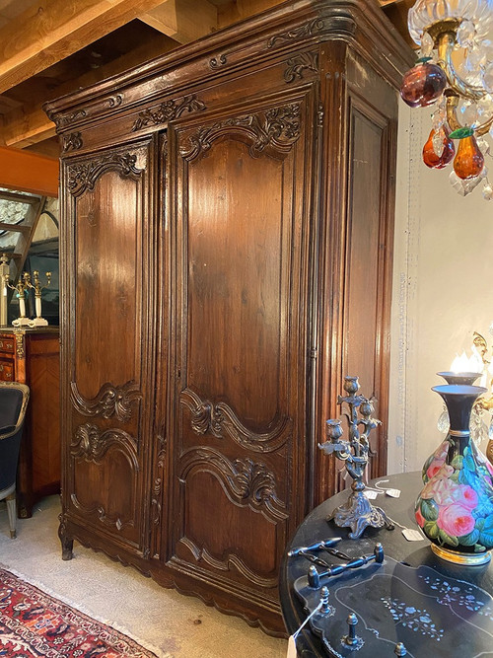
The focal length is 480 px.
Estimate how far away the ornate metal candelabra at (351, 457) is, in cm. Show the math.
Opposite edges: (345, 377), (363, 533)
Physical size ~ 38.0 cm
Size in the image = sqrt((363 - 345)**2 + (533 - 377)**2) = 157 px
Distance from the camera = focal length * physical size / size in the image = 480 * 38.0 / 157 = 116.2 cm
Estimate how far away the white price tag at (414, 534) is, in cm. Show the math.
Opposite edges: (401, 534), (423, 536)
Physical size ~ 5.0 cm
Size in the image = sqrt((423 - 401)**2 + (536 - 534)**2) = 22 px
Distance from the camera = focal length * physical size / size in the image = 480 * 5.0 / 22 = 109.1 cm
